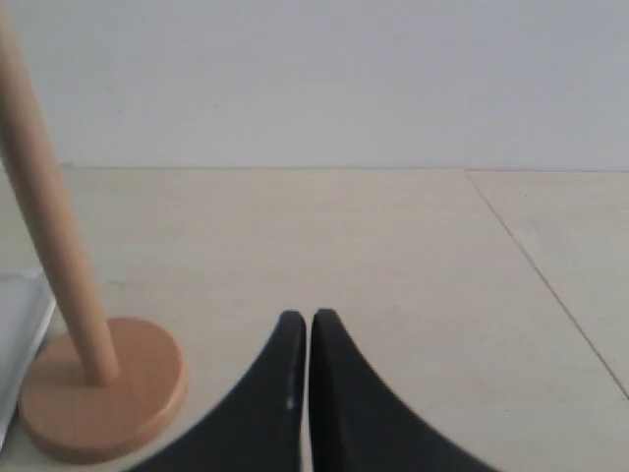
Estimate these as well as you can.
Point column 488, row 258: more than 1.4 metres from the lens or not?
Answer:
nope
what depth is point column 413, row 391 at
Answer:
0.429 metres, roughly.
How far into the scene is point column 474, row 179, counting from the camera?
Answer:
I'd say 0.734 metres.
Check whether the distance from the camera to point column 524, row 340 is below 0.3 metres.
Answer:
nope
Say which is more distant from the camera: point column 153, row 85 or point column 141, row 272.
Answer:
It's point column 153, row 85.
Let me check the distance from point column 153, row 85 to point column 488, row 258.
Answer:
Just about 0.468 metres.
